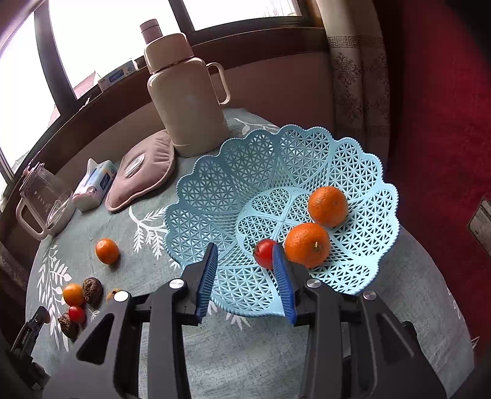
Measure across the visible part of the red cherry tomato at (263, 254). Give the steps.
Actual span ~ 2.4 cm
Endpoints: (261, 266), (266, 238)
Span in pixels = sqrt((266 - 261)**2 + (266 - 238)**2) = 28 px
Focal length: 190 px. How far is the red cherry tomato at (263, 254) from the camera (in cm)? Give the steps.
Depth = focal length * actual span / span in pixels = 190 * 2.4 / 28 = 16.3 cm
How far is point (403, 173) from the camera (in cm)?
65.9
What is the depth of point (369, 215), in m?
0.145
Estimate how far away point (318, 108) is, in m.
0.706
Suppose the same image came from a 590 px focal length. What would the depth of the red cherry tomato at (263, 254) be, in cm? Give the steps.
Depth = focal length * actual span / span in pixels = 590 * 2.4 / 28 = 50.6 cm
